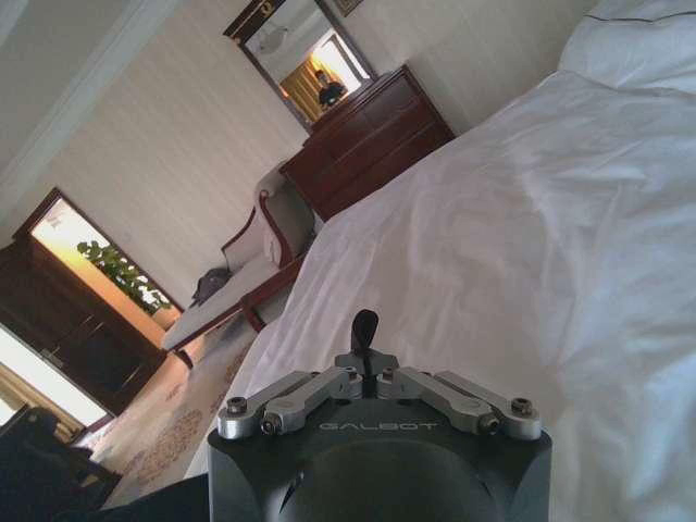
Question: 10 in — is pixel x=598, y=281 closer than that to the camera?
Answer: No.

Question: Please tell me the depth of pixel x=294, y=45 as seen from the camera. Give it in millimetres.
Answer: 3178

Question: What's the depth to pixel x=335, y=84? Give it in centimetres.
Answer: 326.5

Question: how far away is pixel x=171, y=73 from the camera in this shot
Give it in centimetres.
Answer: 345.8

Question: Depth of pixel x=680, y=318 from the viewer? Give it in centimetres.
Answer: 40.4

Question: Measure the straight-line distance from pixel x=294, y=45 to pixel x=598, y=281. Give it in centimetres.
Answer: 322.4

